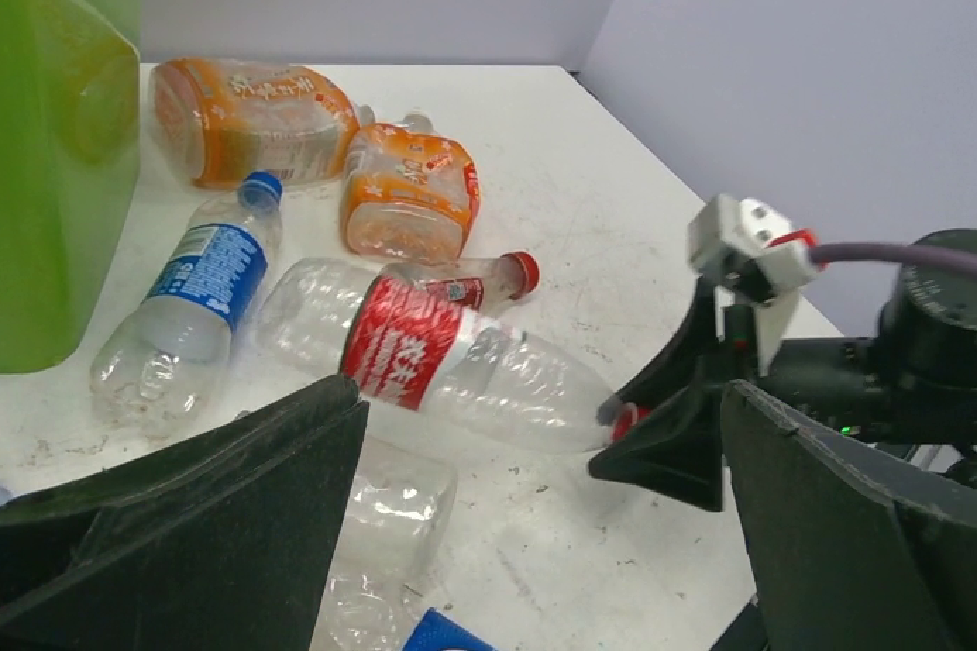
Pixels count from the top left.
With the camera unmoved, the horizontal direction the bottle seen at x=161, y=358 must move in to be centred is right.
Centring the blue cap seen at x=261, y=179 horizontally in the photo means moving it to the right.
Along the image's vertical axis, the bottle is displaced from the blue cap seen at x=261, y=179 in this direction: down.
